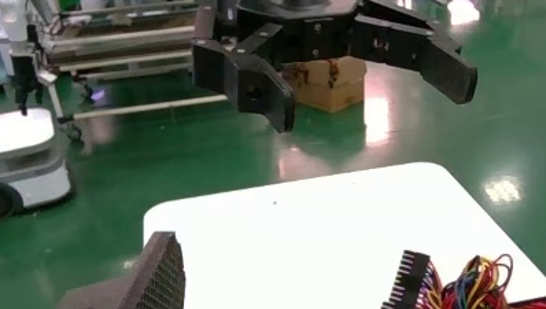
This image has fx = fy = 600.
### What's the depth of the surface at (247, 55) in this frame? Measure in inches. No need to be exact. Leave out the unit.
14

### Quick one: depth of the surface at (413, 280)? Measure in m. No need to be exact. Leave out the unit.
0.46

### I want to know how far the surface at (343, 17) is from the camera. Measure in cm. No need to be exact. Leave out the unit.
37

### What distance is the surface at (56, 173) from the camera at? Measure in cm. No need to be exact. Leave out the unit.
227

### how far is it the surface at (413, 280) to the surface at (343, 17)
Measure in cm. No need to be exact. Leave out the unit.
22

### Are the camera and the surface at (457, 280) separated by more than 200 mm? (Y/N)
Y

